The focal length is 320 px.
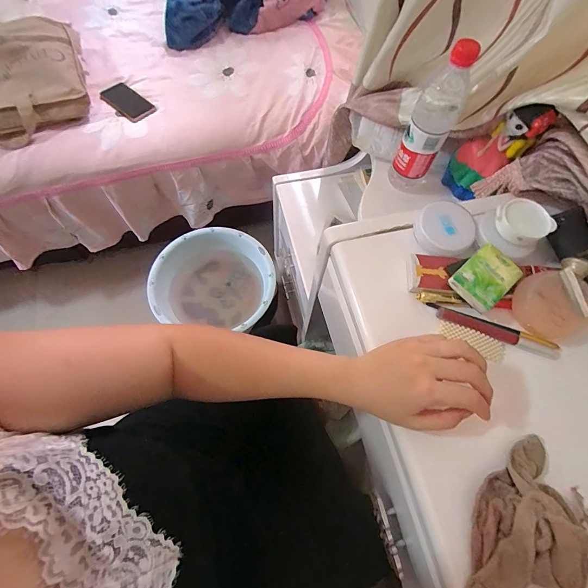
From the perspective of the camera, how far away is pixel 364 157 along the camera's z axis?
0.78 m

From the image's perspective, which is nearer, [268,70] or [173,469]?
[173,469]

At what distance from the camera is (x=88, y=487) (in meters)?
0.23

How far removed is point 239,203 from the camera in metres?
1.01

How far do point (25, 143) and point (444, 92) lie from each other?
90.1 cm

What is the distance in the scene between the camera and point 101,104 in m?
0.83

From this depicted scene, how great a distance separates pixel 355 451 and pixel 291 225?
60.4cm

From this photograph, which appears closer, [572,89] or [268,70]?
[572,89]

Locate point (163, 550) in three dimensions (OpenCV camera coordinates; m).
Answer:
(-0.099, 0.195, 0.241)

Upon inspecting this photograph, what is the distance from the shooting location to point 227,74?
2.994ft

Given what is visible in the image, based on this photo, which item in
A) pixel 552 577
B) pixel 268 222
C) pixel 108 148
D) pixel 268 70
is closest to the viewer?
pixel 552 577

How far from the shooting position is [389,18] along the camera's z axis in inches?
21.55

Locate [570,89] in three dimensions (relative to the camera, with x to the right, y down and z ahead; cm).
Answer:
(32.0, -23.7, 36.7)

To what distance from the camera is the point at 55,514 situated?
20.8 cm

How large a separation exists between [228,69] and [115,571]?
1090mm

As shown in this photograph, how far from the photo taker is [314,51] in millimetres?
896

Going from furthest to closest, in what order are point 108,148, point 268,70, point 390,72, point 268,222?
point 268,222
point 268,70
point 108,148
point 390,72

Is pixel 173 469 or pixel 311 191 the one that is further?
pixel 311 191

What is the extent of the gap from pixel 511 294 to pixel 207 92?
880 millimetres

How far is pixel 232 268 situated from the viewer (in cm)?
88.7

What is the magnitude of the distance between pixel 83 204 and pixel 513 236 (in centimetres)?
93.6

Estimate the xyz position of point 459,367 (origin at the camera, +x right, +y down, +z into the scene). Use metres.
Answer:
(0.155, 0.069, 0.296)

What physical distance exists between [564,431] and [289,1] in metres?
1.19
